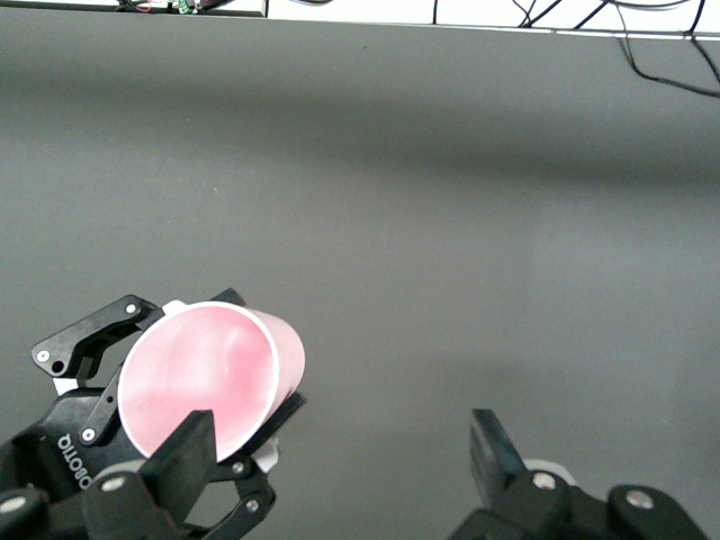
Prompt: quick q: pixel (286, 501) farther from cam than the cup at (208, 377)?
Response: Yes.

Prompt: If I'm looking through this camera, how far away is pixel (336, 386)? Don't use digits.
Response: Sixty-one centimetres.

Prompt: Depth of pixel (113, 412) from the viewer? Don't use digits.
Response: Twenty-three centimetres.

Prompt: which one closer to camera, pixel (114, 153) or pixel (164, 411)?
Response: Pixel (164, 411).

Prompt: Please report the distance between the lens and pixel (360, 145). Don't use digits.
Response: Sixty centimetres.

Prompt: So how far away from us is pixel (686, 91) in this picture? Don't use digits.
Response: Fifty-six centimetres.

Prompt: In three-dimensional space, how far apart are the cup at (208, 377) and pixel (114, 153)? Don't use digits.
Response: Fifty-three centimetres.

